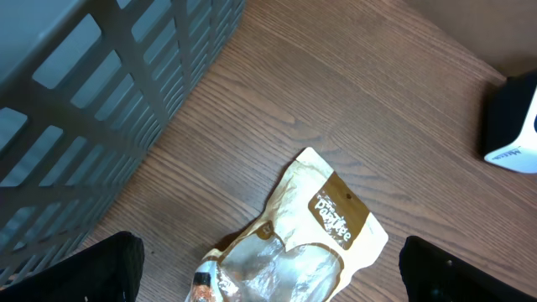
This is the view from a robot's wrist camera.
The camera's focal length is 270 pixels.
In the end effector's frame, the grey basket at 106,59's up/down displacement from the approach line is 0.057 m up.
Measured along the approach axis, the fingertips are short of the snack bag at 315,238 by 0.152 m.
Measured along the approach axis, the fingertips are short of the grey basket at 106,59 by 0.045 m.
